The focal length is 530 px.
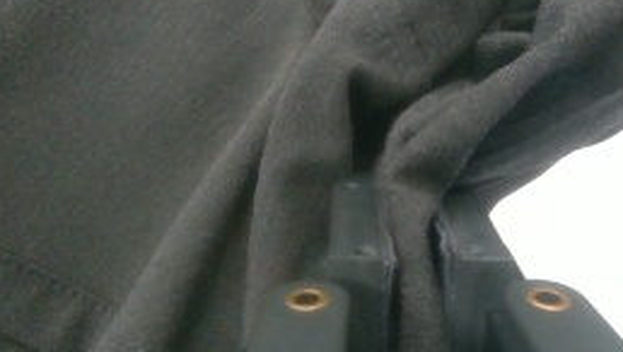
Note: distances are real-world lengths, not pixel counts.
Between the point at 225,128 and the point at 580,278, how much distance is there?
19.6cm

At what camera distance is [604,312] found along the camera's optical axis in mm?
241

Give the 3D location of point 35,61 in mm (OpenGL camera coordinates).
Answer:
(-85, 36, -169)

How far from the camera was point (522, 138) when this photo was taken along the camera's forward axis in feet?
0.349

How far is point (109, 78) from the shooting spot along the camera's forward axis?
171 millimetres

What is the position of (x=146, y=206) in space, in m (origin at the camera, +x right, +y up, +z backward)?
(-0.049, -0.009, -0.162)

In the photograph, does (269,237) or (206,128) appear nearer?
(269,237)

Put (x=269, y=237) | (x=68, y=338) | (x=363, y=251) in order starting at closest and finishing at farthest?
(x=363, y=251)
(x=269, y=237)
(x=68, y=338)

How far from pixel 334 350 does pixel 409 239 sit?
3.2 centimetres

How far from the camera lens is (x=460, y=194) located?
0.101m

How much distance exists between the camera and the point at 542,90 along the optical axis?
10.1cm

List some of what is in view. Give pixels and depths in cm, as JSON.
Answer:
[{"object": "fabric", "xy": [141, 71], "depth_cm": 17.1}]

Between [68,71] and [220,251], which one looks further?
[68,71]

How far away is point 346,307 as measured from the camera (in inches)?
2.74

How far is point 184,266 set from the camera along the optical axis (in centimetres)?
12.0

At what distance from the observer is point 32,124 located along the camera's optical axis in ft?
0.553

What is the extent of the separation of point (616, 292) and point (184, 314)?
21.9 cm

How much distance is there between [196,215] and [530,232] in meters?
0.211
